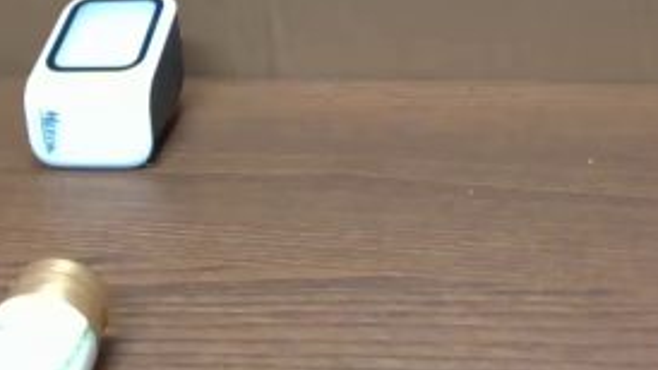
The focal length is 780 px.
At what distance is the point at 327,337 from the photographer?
15.05 inches

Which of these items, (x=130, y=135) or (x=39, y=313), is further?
(x=130, y=135)

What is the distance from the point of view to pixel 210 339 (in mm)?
383

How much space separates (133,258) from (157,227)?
32 mm

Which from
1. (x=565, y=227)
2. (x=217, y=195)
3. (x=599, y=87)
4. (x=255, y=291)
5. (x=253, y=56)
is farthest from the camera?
(x=253, y=56)

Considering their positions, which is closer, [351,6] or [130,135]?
[130,135]

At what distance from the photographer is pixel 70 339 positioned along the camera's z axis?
334mm

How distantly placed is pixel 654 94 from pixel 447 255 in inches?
10.48

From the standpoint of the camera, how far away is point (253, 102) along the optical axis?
621 mm

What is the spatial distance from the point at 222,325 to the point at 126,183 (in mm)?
166

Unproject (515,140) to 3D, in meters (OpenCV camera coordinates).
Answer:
(0.128, -0.032, 0.543)

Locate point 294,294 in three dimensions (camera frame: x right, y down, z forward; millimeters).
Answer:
(-18, 56, 410)

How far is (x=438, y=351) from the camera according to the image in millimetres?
370

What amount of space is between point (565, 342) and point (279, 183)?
0.687ft

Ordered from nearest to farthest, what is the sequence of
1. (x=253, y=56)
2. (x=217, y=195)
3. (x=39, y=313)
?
(x=39, y=313) < (x=217, y=195) < (x=253, y=56)

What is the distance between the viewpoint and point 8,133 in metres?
0.594

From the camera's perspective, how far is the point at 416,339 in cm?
37.8

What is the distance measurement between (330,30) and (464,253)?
269 millimetres

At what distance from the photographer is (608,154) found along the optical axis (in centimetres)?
52.0

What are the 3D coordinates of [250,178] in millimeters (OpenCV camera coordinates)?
(-52, -5, 513)

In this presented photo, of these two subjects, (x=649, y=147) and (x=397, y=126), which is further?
(x=397, y=126)

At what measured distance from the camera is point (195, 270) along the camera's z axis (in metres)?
0.432

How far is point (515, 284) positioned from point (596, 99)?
242 mm
